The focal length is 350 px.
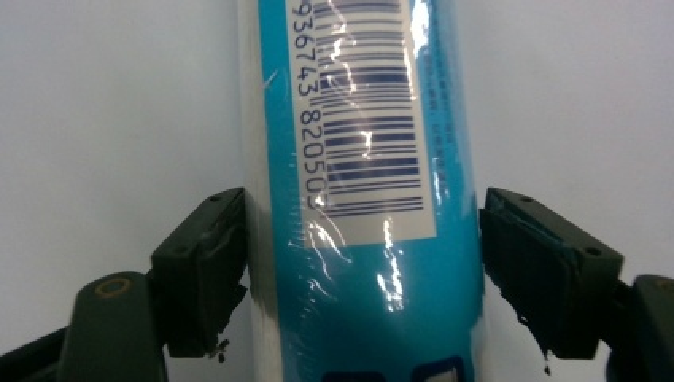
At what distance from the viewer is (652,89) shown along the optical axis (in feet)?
0.433

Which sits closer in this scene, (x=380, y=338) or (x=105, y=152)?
(x=380, y=338)

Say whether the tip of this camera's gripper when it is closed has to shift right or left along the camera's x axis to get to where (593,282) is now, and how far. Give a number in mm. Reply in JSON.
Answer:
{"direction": "right", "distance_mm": 37}

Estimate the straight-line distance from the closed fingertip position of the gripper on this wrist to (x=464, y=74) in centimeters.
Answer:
6.9

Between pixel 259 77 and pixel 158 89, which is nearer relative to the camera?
pixel 259 77

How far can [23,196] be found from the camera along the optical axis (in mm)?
119

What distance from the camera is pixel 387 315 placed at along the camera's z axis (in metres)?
0.061

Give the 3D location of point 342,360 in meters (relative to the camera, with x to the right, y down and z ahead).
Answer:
(0.001, 0.030, 0.062)

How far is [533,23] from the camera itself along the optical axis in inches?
5.23

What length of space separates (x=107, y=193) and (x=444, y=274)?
11.6cm

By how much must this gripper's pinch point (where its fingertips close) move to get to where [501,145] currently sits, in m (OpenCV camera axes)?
(0.052, -0.025, 0.015)

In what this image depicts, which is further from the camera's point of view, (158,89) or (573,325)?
(158,89)

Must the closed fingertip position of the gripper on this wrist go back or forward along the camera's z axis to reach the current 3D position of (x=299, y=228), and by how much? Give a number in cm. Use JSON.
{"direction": "back", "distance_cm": 4.7}

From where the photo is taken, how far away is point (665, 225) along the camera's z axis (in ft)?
0.415

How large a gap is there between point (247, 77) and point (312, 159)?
2.6cm

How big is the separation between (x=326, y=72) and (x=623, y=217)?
12.8 cm

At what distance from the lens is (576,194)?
0.126 m

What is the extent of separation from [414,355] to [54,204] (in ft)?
0.421

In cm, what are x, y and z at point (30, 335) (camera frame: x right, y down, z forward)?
(-10.2, 4.8, 11.4)

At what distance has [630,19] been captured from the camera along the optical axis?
0.134m

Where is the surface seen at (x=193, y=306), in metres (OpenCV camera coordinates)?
(-0.026, 0.021, 0.064)

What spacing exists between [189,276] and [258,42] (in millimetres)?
48

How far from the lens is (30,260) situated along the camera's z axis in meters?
0.117

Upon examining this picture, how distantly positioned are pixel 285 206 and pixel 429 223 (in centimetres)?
2.8

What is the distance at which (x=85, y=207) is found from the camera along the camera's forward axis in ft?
0.392
